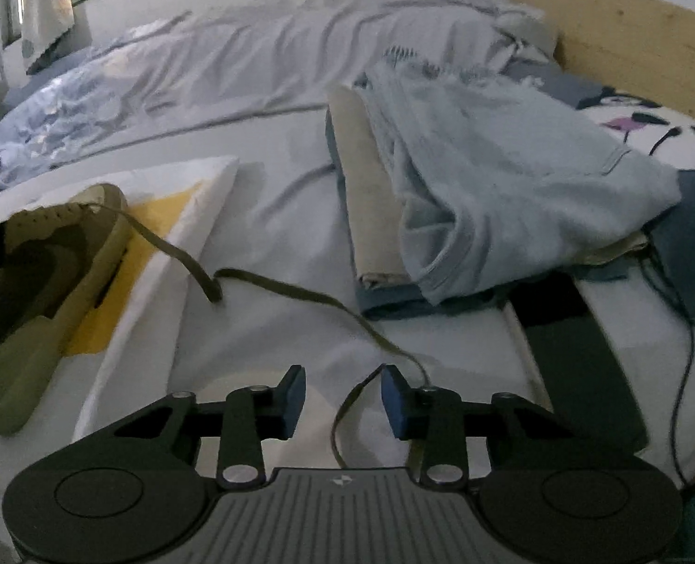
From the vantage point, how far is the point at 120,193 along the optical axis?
0.993 feet

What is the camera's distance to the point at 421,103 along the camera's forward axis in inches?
11.36

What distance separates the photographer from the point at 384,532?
0.137 ft

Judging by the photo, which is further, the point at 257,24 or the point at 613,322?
the point at 257,24

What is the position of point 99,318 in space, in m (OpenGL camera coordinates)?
(-0.193, -0.027, -0.220)

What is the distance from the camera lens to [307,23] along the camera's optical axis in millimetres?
699

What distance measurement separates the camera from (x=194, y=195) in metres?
0.29

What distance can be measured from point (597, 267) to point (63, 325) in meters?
0.45

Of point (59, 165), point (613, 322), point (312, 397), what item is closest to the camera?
point (312, 397)

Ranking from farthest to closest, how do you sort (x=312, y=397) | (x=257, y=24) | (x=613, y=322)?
(x=257, y=24), (x=613, y=322), (x=312, y=397)

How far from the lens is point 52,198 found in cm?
33.9

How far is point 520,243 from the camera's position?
0.20 m

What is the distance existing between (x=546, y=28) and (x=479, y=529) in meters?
1.00

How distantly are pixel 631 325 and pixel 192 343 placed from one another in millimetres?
338

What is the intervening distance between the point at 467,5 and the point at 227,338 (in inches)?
44.00

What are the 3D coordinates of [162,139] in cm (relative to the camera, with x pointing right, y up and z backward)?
(-33.5, 26.2, -53.0)

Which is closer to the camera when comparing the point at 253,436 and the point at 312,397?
the point at 253,436

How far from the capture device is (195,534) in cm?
3.8

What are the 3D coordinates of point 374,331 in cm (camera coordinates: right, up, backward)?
(1.8, -3.2, -22.2)

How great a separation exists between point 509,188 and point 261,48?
75.0 cm

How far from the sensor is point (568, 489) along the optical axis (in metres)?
0.04

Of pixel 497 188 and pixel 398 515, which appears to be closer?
pixel 398 515

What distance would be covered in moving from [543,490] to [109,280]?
1.027 feet
